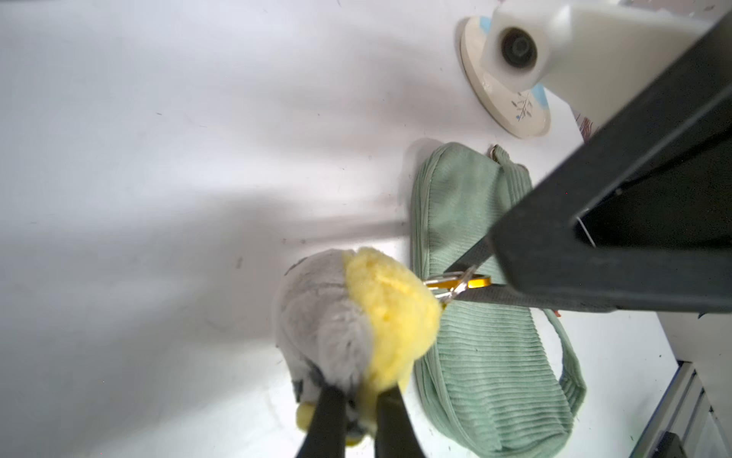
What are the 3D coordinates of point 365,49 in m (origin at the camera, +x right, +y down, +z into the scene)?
(0.004, -0.174, 0.274)

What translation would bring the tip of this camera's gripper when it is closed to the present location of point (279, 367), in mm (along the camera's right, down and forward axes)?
(-49, 30, 59)

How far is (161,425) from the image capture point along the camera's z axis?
0.405 feet

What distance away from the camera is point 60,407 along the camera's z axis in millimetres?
110

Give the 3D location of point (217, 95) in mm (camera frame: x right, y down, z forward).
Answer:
(-102, -85, 182)

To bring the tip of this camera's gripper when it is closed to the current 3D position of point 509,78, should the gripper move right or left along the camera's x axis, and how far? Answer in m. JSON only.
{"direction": "right", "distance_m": 0.068}

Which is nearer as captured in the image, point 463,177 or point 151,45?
point 151,45

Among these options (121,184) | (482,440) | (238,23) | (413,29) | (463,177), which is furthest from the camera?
(413,29)

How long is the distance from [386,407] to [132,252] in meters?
0.148

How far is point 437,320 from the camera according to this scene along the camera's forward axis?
9.7cm

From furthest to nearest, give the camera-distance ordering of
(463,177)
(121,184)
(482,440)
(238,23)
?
(463,177)
(238,23)
(482,440)
(121,184)

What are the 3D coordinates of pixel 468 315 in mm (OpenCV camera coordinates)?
(86, 69, 205)

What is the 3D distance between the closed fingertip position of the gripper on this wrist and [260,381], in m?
0.085

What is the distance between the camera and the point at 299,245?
18.0 centimetres

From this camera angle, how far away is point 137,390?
0.123 metres

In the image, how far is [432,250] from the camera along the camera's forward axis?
8.26 inches

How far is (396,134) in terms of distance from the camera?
0.857ft

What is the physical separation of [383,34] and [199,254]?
0.294 m

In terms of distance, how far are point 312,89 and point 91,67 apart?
13.9 cm

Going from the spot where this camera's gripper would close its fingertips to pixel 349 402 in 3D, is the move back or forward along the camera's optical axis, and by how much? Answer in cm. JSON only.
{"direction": "back", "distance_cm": 2.3}

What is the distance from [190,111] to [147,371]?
0.475 ft

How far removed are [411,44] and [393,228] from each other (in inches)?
9.27

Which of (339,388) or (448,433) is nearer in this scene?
(339,388)

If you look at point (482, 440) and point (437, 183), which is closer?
point (482, 440)

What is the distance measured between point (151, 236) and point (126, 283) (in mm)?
25

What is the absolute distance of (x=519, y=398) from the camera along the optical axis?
0.201 meters

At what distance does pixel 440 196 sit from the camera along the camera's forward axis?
231 mm
